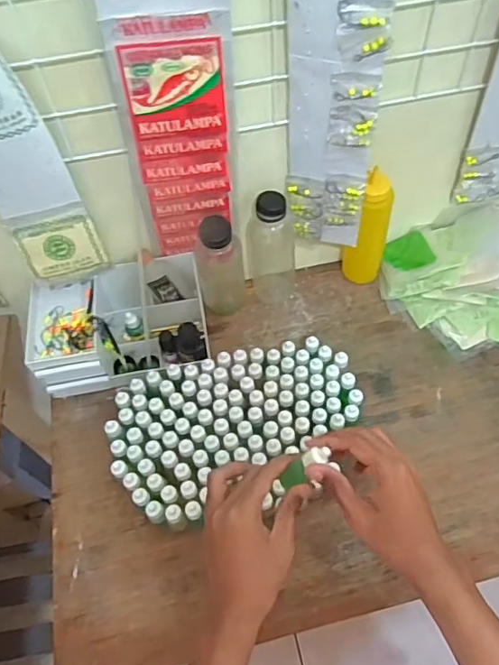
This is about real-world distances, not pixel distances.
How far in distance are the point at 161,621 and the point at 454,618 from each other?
35.1 centimetres

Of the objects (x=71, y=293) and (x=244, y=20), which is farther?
(x=71, y=293)

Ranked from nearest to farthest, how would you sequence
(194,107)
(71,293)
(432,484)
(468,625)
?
(468,625) → (194,107) → (432,484) → (71,293)

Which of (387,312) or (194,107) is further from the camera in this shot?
(387,312)

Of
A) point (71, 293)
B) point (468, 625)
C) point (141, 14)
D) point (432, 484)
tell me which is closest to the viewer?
point (468, 625)

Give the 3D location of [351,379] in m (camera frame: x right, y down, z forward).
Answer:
(0.135, 0.062, 0.711)

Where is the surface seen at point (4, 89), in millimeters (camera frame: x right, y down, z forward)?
(-226, -225, 503)

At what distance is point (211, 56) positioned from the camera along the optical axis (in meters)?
0.52

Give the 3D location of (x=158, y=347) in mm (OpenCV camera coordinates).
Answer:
(-126, 21, 757)

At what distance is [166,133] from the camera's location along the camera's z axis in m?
0.57

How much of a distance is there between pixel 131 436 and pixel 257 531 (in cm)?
29.0

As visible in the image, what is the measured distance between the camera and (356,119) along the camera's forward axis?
586 mm

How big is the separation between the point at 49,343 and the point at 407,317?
1.670 ft

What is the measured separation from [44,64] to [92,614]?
585 mm

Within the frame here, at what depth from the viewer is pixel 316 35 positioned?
1.713 feet

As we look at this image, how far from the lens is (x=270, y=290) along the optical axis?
2.752 feet

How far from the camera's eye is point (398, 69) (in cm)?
60.0

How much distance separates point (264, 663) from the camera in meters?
1.63

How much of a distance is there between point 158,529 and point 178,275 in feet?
1.10

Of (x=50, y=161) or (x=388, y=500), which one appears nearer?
(x=388, y=500)

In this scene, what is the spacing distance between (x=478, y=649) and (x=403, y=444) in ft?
1.11

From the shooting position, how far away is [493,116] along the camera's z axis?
2.189 ft

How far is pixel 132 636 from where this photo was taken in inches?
24.12
